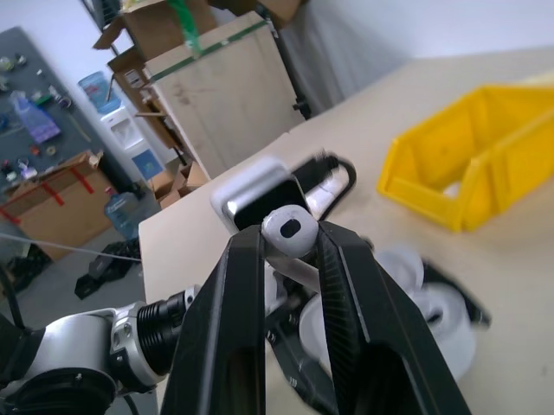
Q: Camera distance of the surface at 240,219?
A: 18.8 cm
Q: Give an estimate of the distance between the surface at 240,219 and the surface at 298,219.
A: 9.2 cm
Q: From where this photo was taken, how far away is the surface at 234,180?
A: 19.8 cm
Q: I want to know how far the surface at 473,204 is from the camera.
A: 32.2 cm
Q: So how far away from us is the surface at 322,270 in this picture?
A: 8.9 cm
